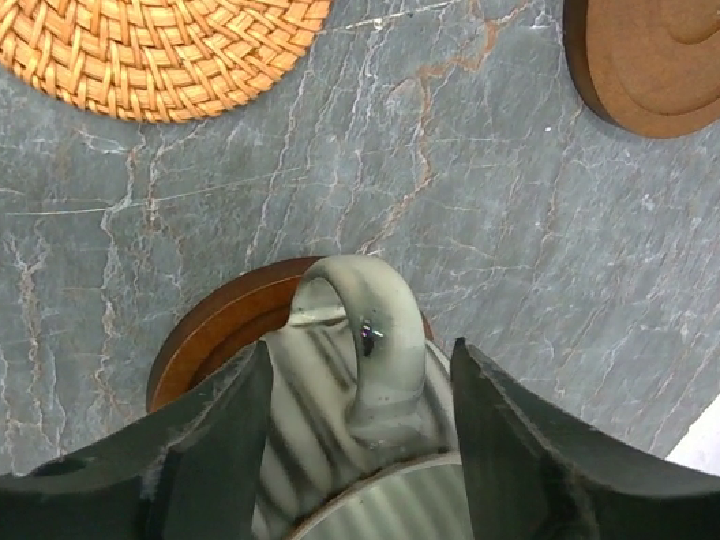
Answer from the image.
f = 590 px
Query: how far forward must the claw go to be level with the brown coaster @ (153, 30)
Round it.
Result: Around 2 inches forward.
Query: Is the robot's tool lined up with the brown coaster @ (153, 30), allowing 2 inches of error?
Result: No
